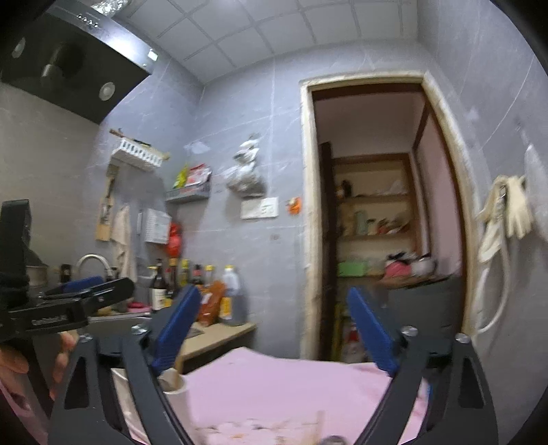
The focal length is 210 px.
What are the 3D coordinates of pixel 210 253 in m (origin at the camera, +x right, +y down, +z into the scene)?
(-0.303, 0.123, 1.004)

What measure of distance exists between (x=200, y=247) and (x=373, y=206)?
173.6 centimetres

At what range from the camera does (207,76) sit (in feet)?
4.073

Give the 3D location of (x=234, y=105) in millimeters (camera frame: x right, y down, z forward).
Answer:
(-234, -763, 1130)

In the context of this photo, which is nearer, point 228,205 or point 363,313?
point 363,313

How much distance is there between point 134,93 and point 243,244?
1.033 meters

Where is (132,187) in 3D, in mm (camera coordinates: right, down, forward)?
(-687, -201, 863)

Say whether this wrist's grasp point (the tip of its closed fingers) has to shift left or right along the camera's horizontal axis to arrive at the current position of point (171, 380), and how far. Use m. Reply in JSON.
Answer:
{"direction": "left", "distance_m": 0.135}

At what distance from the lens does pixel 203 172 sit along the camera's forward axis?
3.431ft

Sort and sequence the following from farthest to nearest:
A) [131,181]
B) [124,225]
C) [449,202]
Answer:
[449,202] → [131,181] → [124,225]

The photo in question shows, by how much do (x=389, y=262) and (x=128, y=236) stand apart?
1951 millimetres

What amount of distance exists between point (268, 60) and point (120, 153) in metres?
1.110

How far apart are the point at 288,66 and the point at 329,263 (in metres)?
1.444

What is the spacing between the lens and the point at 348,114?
1.651 metres

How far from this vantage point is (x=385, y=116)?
5.140 ft

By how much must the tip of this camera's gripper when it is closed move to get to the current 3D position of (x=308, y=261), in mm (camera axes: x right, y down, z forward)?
(144, 93, 689)

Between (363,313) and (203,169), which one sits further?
(203,169)

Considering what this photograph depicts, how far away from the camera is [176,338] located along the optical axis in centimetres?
8.2

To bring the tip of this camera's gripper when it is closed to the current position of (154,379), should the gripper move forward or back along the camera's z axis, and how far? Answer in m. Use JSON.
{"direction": "back", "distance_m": 0.079}

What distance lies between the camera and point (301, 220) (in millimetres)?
853

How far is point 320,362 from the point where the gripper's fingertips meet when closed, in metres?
0.455

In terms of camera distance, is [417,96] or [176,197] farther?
[417,96]

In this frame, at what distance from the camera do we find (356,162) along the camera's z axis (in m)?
2.015

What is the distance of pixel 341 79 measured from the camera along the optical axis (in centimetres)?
87.5

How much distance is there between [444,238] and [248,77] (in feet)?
5.850

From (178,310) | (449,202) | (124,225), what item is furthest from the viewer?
(449,202)

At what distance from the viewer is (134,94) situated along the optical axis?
0.790 m
